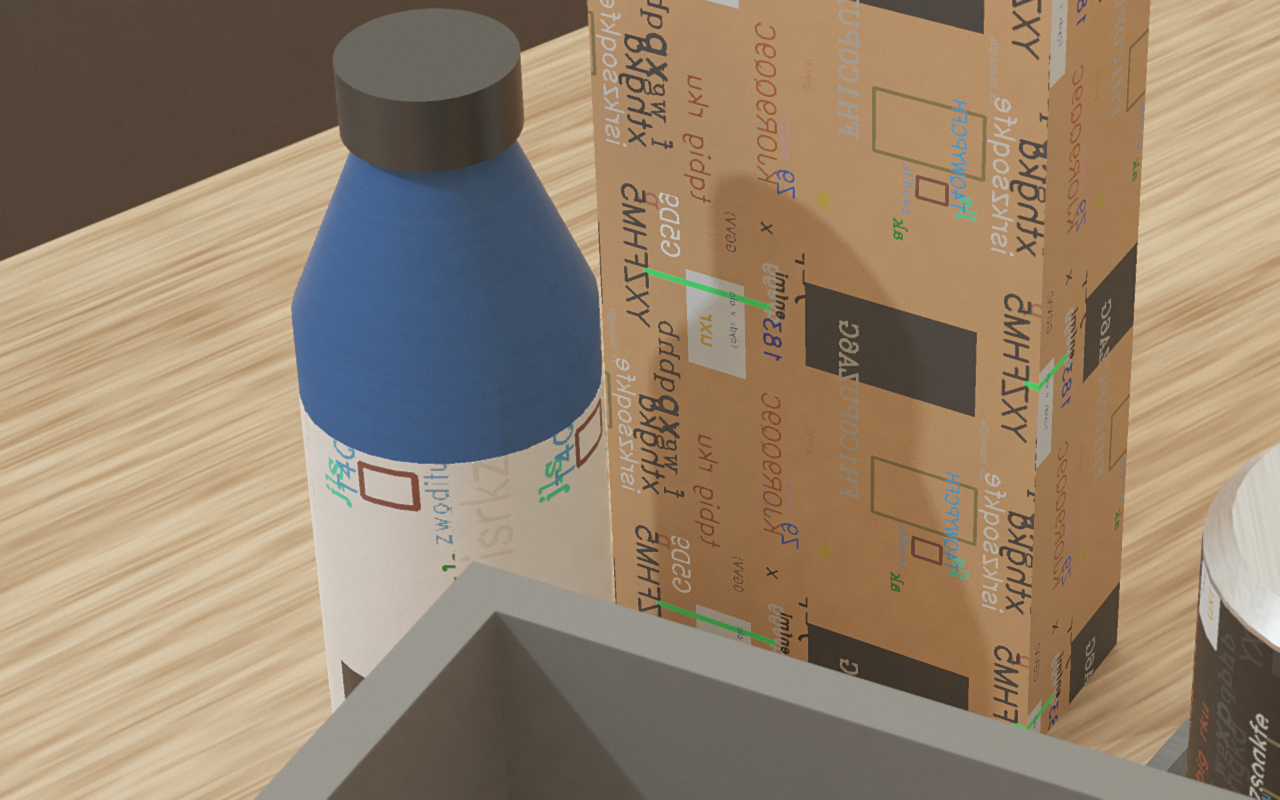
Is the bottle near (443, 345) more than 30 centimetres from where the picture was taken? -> Yes.
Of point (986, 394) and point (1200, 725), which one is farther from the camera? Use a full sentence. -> Between point (986, 394) and point (1200, 725), the one that lies farther from the camera is point (986, 394).
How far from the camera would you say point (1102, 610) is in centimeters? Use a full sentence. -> In this image, the depth of point (1102, 610) is roughly 69 centimetres.
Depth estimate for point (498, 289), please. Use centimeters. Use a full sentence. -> The estimated depth of point (498, 289) from the camera is 59 centimetres.
